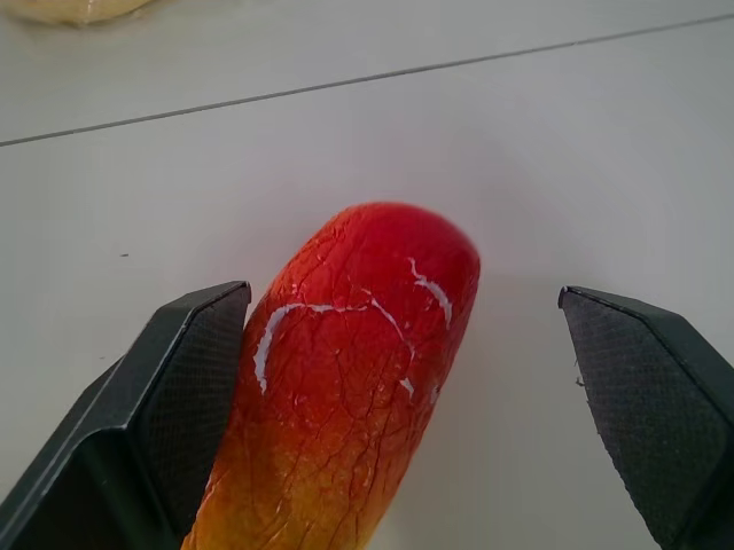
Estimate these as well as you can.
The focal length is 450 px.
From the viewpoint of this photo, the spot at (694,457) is 61 mm away.
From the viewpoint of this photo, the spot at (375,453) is 82 mm away.
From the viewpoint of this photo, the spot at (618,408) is 78 mm away.
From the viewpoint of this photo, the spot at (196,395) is 69 mm away.
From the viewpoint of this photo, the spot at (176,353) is 65 mm away.
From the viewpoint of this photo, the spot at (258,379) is 84 mm away.
